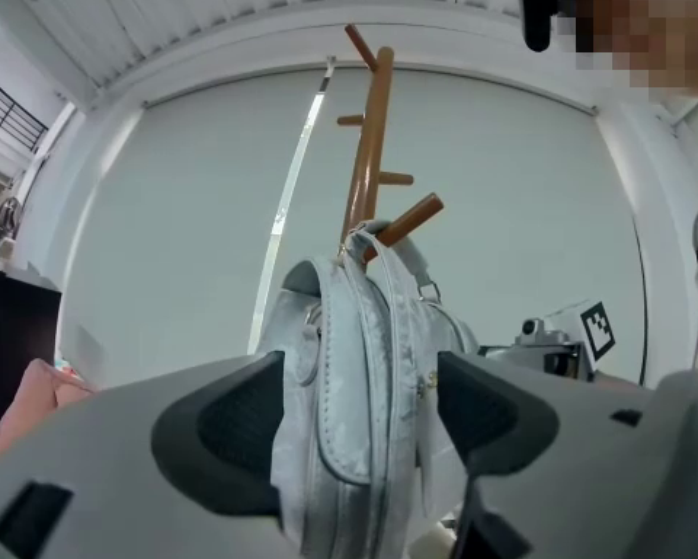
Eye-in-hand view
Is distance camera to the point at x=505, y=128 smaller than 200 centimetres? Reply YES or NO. YES
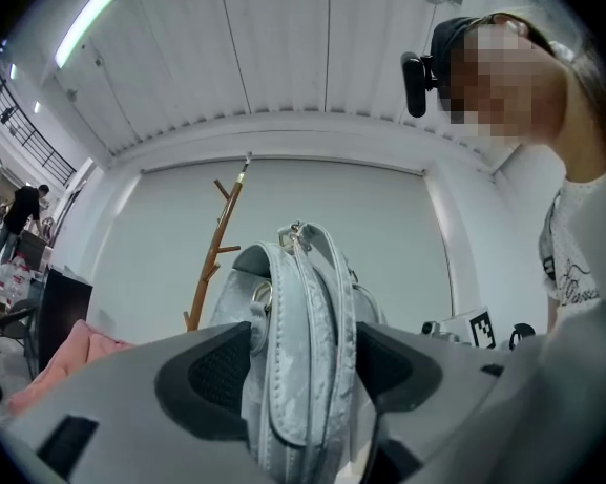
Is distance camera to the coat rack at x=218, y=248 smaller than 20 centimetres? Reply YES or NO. NO
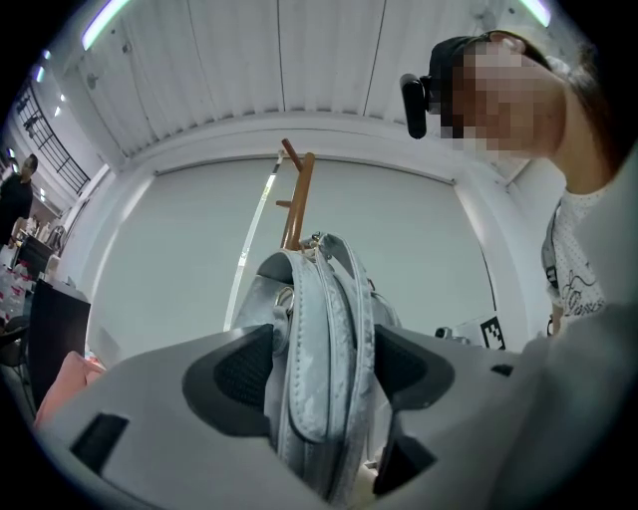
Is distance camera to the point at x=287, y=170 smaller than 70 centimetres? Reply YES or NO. NO
